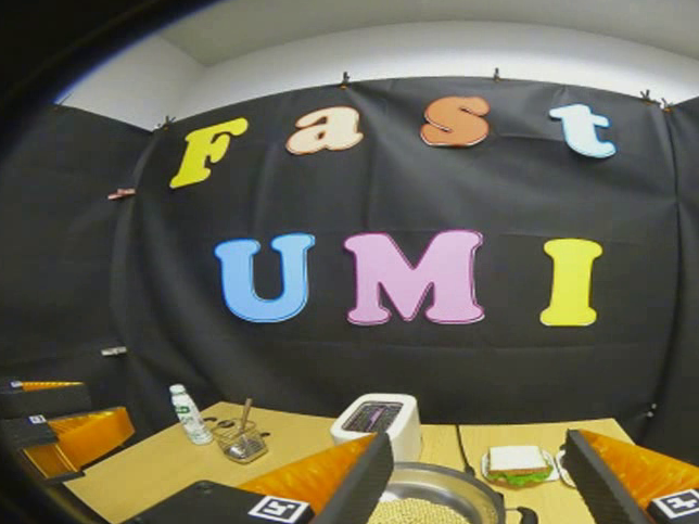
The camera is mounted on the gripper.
Operator: Say whether the point at (x=623, y=451) is located less than 0.04 m from the camera that shot this. Write 1 for yes and 0 for no.
Robot: 0
Operator: How far into the scene is the point at (x=242, y=382), counting from the camera? In metres, please.
Robot: 1.001 m
Operator: What's the camera depth reading for the point at (x=592, y=125)? In metres, please.
Robot: 0.677 m
Operator: what is the distance from camera to the point at (x=345, y=124) minus the distance to the point at (x=542, y=128)
In metres, please.
Robot: 0.194 m
Operator: Estimate the distance from the camera to the point at (x=666, y=114). In metres, please.
Robot: 0.564 m
Operator: What's the range from the camera to the point at (x=612, y=183)? In metres, please.
Robot: 0.655 m
